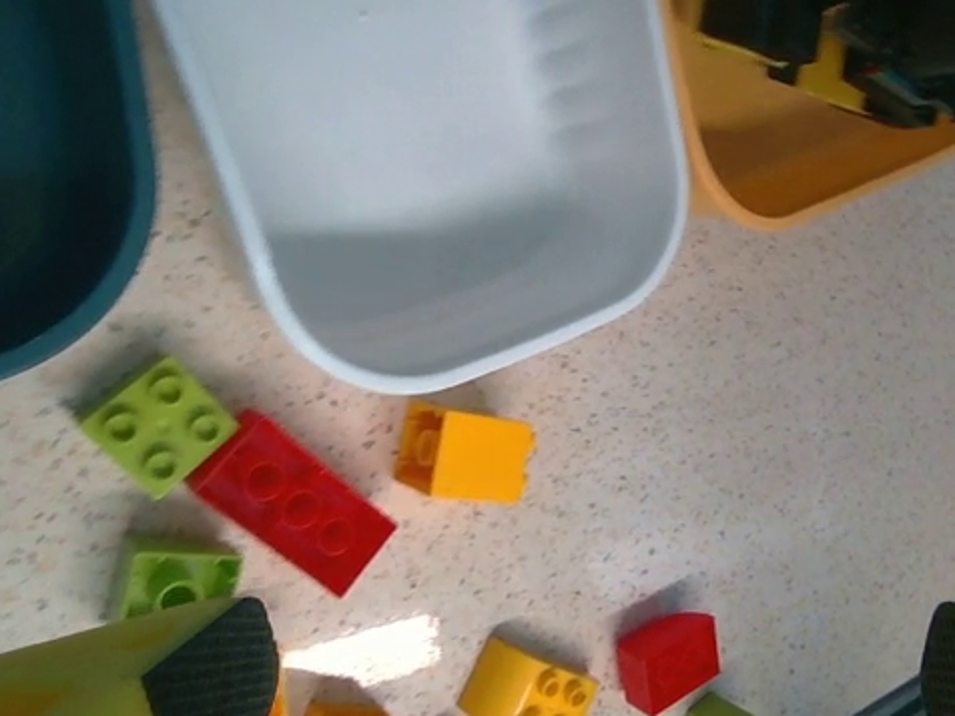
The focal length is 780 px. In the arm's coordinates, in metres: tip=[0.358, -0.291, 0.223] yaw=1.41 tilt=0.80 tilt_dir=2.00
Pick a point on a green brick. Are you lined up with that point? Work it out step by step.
Green brick: at (161, 424)
Where the gripper would land if it went straight down: (205, 437)
Gap right in the image ~ -0.012 m
Gap up in the image ~ 0.004 m
Image right, in the arm's axes = (cos(yaw), sin(yaw)) = (cos(1.41), sin(1.41)) = (0.160, 0.987)
Image up, in the arm's axes = (-sin(yaw), cos(yaw)) = (-0.987, 0.160)
Move = gap right * image right + gap up * image up = -0.012 * (0.160, 0.987) + 0.004 * (-0.987, 0.160) = (-0.006, -0.011) m
Target = tip + move = (0.358, -0.291) + (-0.006, -0.011) = (0.352, -0.302) m
Length of the move = sqrt((-0.006)**2 + (-0.011)**2) = 0.013 m
Lined up (within 0.02 m)? 0.013 < 0.02, so yes
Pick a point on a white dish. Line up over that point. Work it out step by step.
White dish: at (424, 59)
Where the gripper would land if it went straight down: (205, 437)
Gap right in the image ~ 0.083 m
Gap up in the image ~ 0.133 m
Image right, in the arm's axes = (cos(yaw), sin(yaw)) = (cos(1.41), sin(1.41)) = (0.160, 0.987)
Image up, in the arm's axes = (-sin(yaw), cos(yaw)) = (-0.987, 0.160)
Move = gap right * image right + gap up * image up = 0.083 * (0.160, 0.987) + 0.133 * (-0.987, 0.160) = (-0.118, 0.103) m
Target = tip + move = (0.358, -0.291) + (-0.118, 0.103) = (0.240, -0.188) m
Length of the move = sqrt((-0.118)**2 + 0.103**2) = 0.157 m
Already lined up (within 0.02 m)? 0.157 >= 0.02, so no
